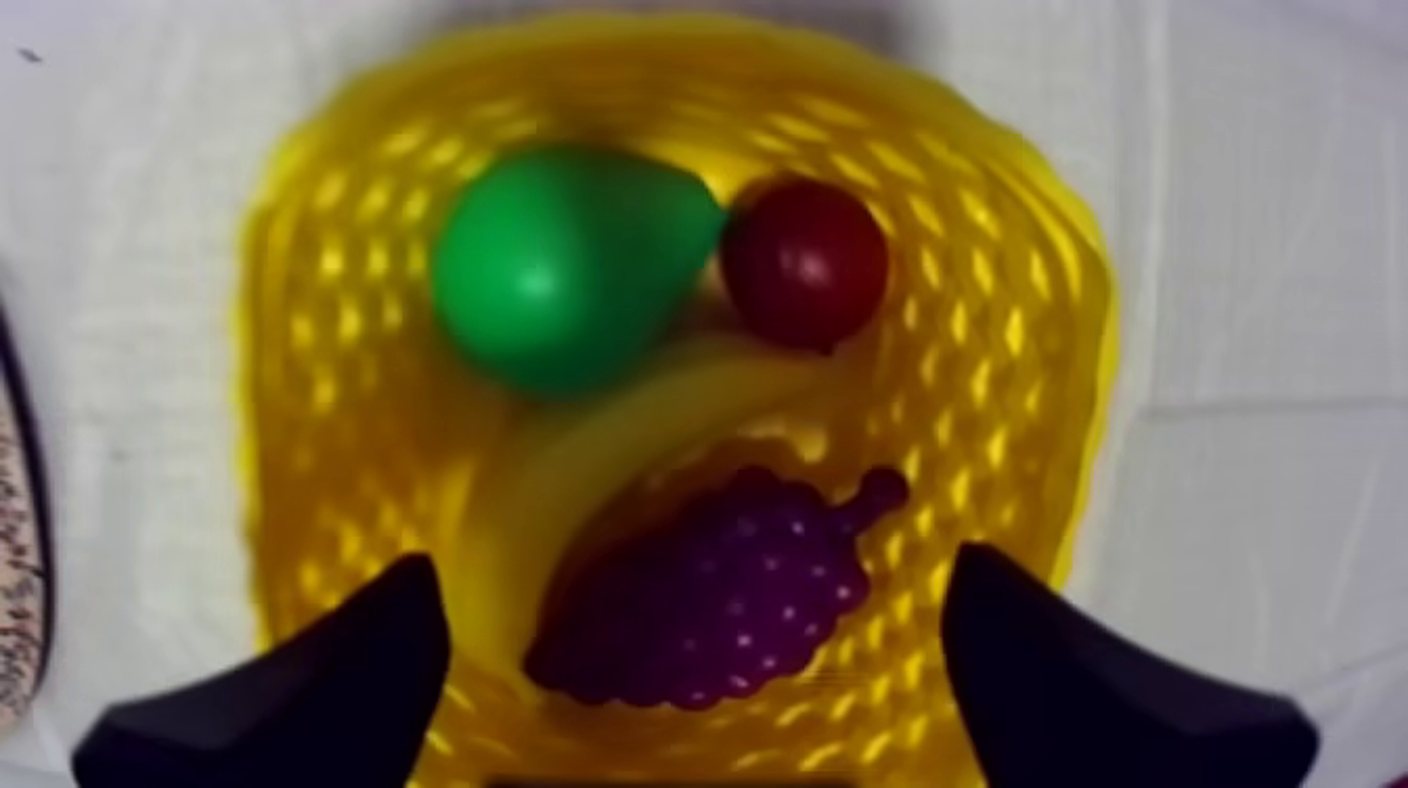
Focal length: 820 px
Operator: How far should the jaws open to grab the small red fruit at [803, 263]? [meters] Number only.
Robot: 0.045
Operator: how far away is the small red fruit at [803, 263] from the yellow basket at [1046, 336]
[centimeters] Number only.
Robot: 6.6
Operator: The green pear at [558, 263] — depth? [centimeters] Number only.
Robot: 18.7
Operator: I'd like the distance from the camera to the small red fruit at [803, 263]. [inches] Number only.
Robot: 8.3
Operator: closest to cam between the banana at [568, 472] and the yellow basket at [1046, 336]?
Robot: yellow basket
